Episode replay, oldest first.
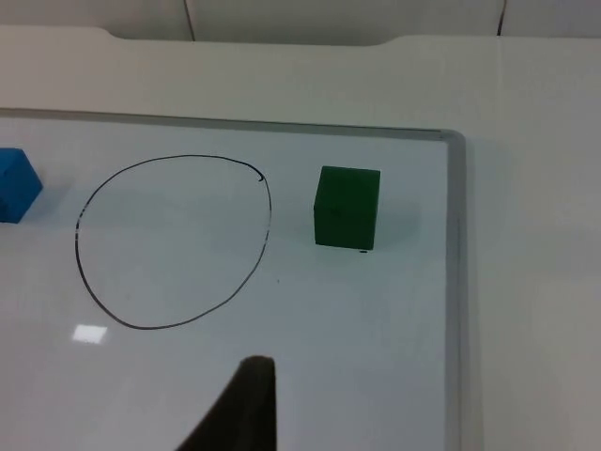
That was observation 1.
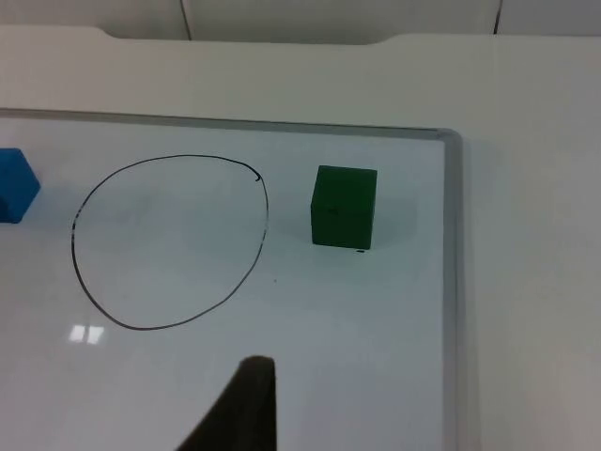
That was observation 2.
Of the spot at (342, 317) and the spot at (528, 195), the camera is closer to the spot at (342, 317).
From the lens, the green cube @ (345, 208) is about 45.1 centimeters away.
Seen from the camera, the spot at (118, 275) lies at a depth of 48.7 centimeters.
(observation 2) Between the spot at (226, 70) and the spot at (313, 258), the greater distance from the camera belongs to the spot at (226, 70).
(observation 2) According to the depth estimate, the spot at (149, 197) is 54.9 centimeters from the camera.
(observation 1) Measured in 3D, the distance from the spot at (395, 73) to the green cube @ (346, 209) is 28.3 centimeters.
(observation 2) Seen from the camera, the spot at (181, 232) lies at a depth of 51.5 centimeters.
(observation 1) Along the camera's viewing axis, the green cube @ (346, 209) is 45.1 centimeters out.
